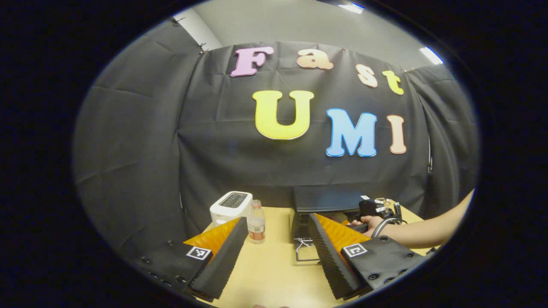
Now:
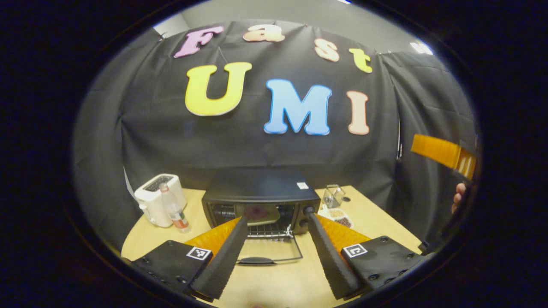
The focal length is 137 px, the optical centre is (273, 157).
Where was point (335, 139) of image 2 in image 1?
[380, 159]
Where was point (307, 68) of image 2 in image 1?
[355, 95]
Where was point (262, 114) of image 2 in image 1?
[324, 139]
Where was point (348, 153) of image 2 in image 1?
[390, 171]
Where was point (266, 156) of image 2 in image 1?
[329, 175]
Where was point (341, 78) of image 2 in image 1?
[381, 103]
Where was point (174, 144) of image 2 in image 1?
[242, 163]
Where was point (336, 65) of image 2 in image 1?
[376, 90]
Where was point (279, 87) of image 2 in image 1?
[337, 115]
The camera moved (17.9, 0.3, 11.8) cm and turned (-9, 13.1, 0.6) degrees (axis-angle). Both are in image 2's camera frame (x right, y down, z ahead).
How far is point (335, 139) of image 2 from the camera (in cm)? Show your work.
Same point in image 1: (380, 159)
Lens distortion: too large to triangulate
Estimated depth: about 70.4 cm
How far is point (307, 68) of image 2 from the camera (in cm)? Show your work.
Same point in image 1: (355, 95)
Lens distortion: too large to triangulate
Estimated depth: about 59.5 cm
